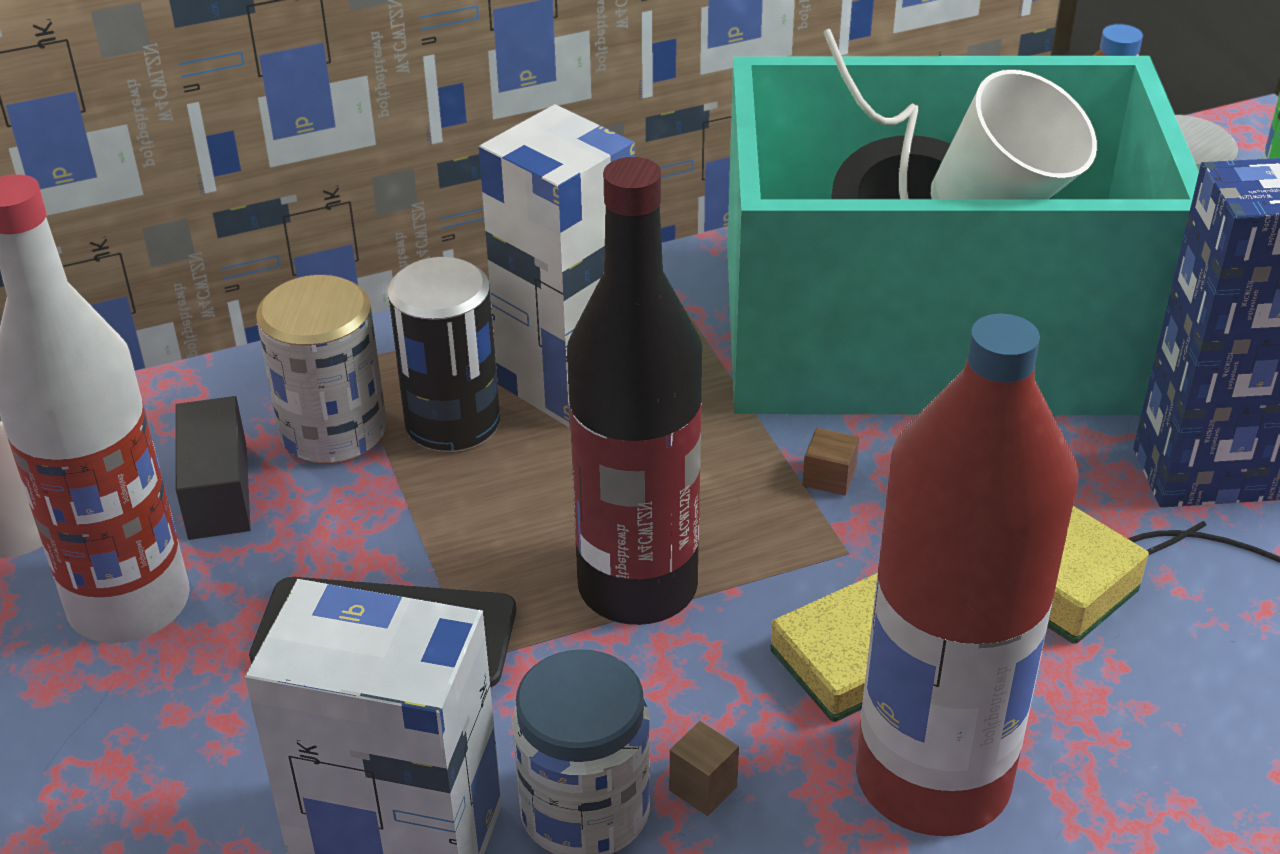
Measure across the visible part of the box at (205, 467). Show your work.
True span ~ 4.5 cm
Opposite edges: (176, 469), (247, 466)
Span in the image = sqrt((247 - 176)**2 + (469 - 466)**2) = 71 px
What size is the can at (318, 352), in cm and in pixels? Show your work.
True span ~ 12.6 cm
Opposite edges: (308, 276), (334, 462)
Span in the image = sqrt((334 - 308)**2 + (462 - 276)**2) = 188 px
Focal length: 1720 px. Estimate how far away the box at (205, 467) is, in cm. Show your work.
Distance = focal length * true span / span in the image = 1720 * 4.5 / 71 = 109.0 cm
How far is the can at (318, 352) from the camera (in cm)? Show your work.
Distance = focal length * true span / span in the image = 1720 * 12.6 / 188 = 115.3 cm
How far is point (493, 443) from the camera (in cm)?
118.6
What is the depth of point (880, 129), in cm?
127.2
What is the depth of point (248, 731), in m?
1.00
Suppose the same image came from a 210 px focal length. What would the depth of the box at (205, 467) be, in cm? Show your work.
Distance = focal length * true span / span in the image = 210 * 4.5 / 71 = 13.3 cm
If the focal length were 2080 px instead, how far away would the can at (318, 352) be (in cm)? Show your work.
Distance = focal length * true span / span in the image = 2080 * 12.6 / 188 = 139.4 cm
